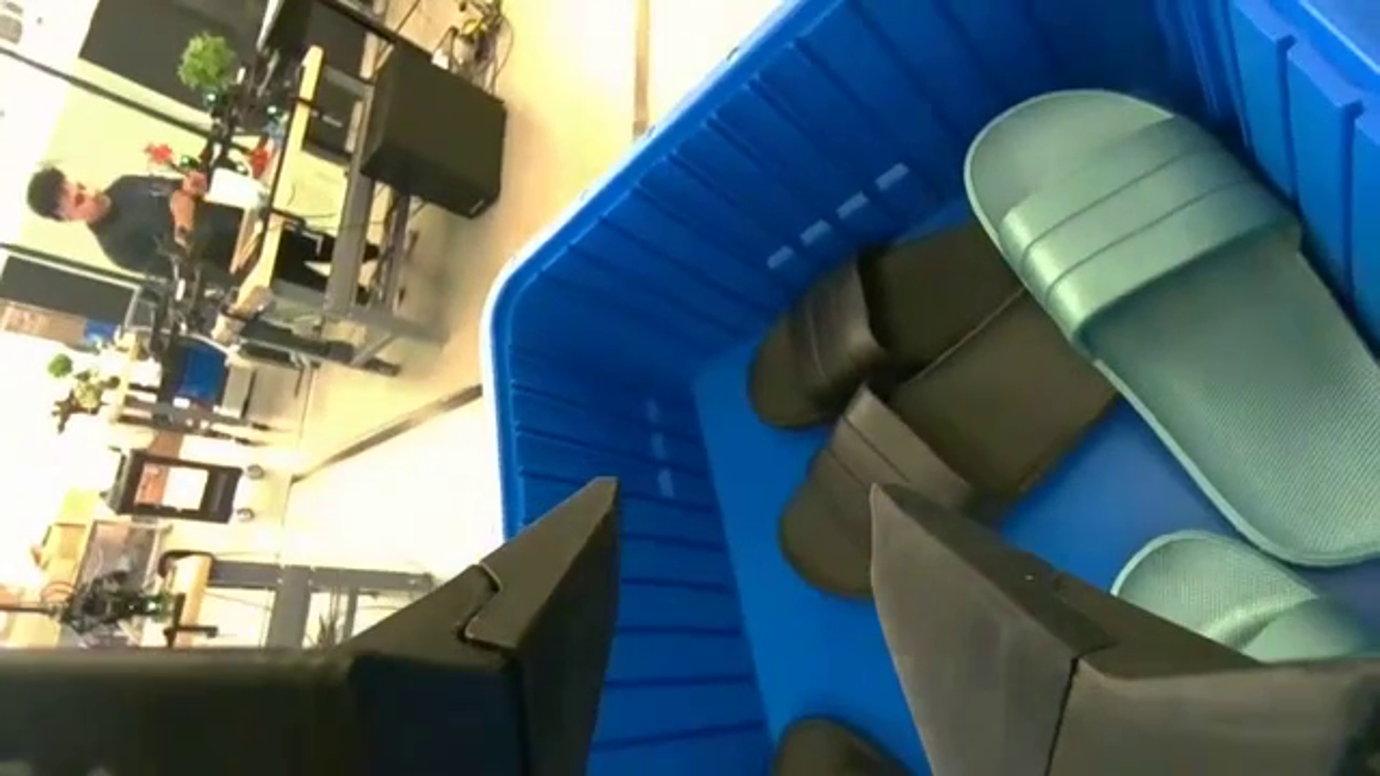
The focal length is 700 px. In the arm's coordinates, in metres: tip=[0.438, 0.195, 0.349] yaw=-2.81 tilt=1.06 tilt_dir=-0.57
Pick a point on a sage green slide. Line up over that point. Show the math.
Sage green slide: pixel (1143, 233)
Spot straight below the gripper: (1254, 625)
Error right in the picture ≈ 0.016 m (measured parallel to the ground, though from here the point appears left of the landing spot)
Error up in the picture ≈ 0.165 m
Picture right, in the arm's axes = (cos(yaw), sin(yaw)) = (cos(-2.81), sin(-2.81)) = (-0.946, -0.326)
Picture up, in the arm's axes = (-sin(yaw), cos(yaw)) = (0.326, -0.946)
Move = error right × picture right + error up × picture up = 0.016 × (-0.946, -0.326) + 0.165 × (0.326, -0.946) = (0.039, -0.161) m
Target = tip + move = (0.438, 0.195) + (0.039, -0.161) = (0.477, 0.034) m
Length of the move = √(0.039² + (-0.161)²) = 0.166 m
Already lined up (within 0.02 m)? 0.166 ≥ 0.02, so no
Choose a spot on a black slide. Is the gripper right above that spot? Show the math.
Black slide: pixel (889, 311)
Spot straight below the gripper: (1254, 625)
Error right in the picture ≈ -0.146 m
Error up in the picture ≈ 0.212 m
Picture right, in the arm's axes = (cos(yaw), sin(yaw)) = (cos(-2.81), sin(-2.81)) = (-0.946, -0.326)
Picture up, in the arm's axes = (-sin(yaw), cos(yaw)) = (0.326, -0.946)
Move = error right × picture right + error up × picture up = -0.146 × (-0.946, -0.326) + 0.212 × (0.326, -0.946) = (0.207, -0.153) m
Target = tip + move = (0.438, 0.195) + (0.207, -0.153) = (0.645, 0.042) m
Length of the move = √(0.207² + (-0.153)²) = 0.257 m
Lined up (within 0.02 m)? 0.257 ≥ 0.02, so no
